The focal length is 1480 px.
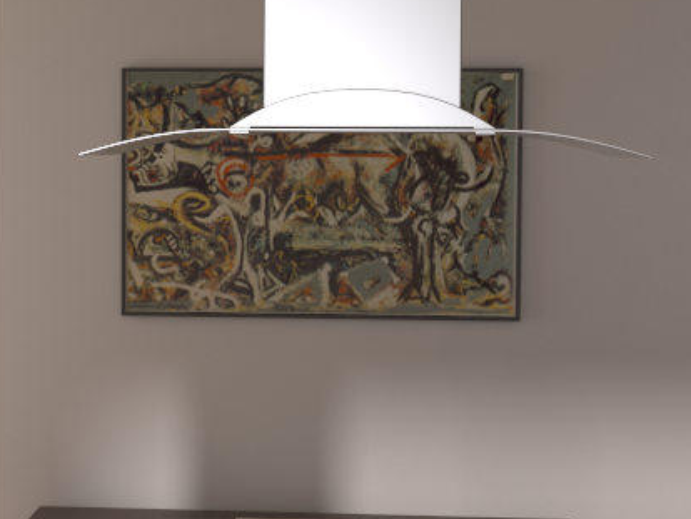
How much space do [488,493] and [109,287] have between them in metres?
1.39

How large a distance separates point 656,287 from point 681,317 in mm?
123

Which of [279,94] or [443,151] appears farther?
[443,151]

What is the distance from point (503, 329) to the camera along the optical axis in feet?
15.6

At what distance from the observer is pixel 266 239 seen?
4743 mm

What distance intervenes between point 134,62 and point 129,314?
814mm

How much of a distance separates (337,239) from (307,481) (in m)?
0.79

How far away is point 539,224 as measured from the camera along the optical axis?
4.74 m

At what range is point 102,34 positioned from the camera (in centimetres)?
471

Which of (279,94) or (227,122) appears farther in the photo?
(227,122)

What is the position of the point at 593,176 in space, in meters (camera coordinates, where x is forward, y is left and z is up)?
(4.73, -0.78, 0.27)

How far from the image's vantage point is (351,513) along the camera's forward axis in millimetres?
4822

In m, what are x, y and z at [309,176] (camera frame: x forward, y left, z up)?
(4.73, 0.12, 0.27)

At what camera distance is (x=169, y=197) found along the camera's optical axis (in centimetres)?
474

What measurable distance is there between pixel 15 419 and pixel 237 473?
749 mm

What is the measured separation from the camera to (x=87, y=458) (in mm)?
4822

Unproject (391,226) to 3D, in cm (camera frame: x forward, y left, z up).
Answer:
(473, -14, 11)

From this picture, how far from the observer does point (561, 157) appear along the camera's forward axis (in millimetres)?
4725

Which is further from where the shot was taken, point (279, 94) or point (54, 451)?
point (54, 451)

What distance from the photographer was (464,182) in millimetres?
4721

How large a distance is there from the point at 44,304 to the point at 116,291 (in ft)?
0.79
